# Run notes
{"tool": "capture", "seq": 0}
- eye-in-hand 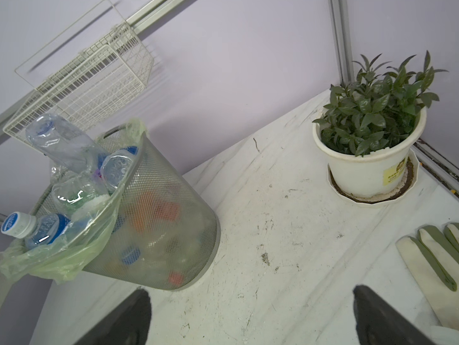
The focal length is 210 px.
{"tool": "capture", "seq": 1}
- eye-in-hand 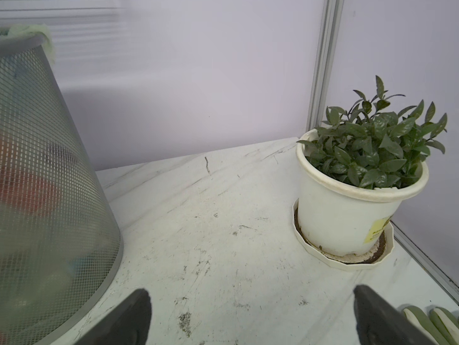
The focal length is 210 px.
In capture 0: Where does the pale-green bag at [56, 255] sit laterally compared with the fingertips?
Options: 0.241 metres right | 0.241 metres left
0.241 metres left
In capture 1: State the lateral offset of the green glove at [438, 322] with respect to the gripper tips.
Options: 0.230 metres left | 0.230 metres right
0.230 metres right
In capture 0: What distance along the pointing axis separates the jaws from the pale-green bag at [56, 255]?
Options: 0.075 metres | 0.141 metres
0.141 metres
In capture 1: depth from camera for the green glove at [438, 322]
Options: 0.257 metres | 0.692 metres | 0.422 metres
0.257 metres
